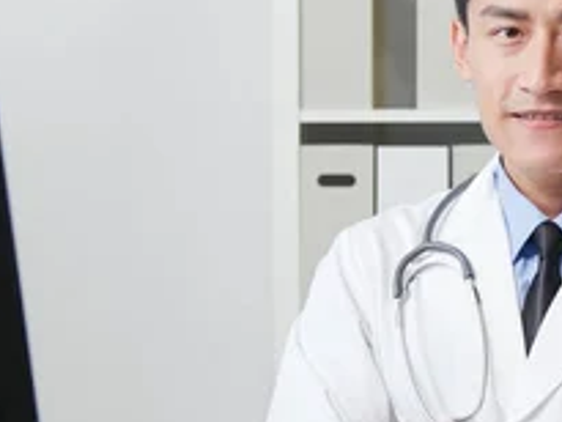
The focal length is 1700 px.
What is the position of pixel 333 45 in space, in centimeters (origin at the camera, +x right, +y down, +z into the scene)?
(8, -26, 268)

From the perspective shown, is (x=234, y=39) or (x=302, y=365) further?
(x=234, y=39)

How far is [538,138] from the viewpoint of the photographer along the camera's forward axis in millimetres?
1764

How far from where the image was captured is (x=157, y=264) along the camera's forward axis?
3.15 metres

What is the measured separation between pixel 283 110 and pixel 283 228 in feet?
0.61

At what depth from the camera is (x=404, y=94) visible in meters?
3.08

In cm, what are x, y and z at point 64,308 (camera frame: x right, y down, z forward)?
(-40, 18, 316)

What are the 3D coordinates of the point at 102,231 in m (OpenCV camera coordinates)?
(-0.33, 0.04, 3.15)

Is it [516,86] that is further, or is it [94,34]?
[94,34]

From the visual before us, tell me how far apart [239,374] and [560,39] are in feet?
4.92

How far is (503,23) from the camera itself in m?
1.81

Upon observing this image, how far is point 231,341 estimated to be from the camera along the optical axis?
3149 mm

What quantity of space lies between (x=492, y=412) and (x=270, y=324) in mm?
1400

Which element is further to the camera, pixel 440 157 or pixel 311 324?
pixel 440 157

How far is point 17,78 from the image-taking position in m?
3.13

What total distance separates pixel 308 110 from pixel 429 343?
0.94 m

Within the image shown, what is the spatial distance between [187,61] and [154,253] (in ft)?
1.18

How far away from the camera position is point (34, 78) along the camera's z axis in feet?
10.3

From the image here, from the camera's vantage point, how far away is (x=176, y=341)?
10.4 feet

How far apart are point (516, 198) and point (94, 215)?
56.0 inches

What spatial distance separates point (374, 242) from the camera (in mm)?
1901
